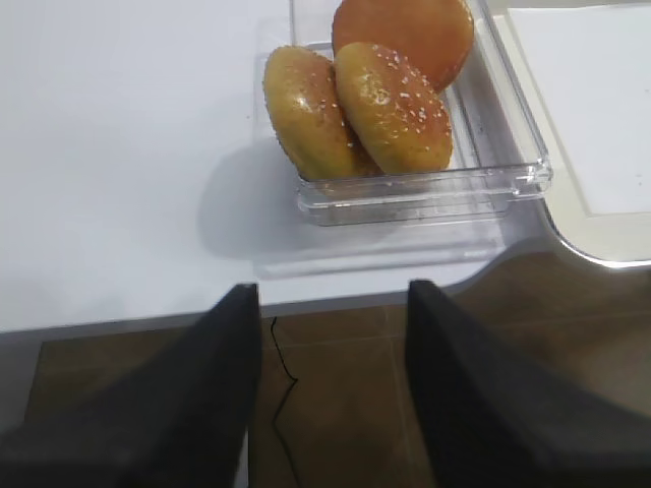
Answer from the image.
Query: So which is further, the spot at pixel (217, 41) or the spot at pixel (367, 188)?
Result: the spot at pixel (217, 41)
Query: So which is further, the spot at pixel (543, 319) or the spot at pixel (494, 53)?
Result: the spot at pixel (543, 319)
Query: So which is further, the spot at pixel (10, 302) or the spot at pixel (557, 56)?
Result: the spot at pixel (557, 56)
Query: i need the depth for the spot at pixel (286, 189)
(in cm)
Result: roughly 31.7 centimeters
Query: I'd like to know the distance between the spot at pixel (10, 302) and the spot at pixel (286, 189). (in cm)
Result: roughly 16.5 centimeters
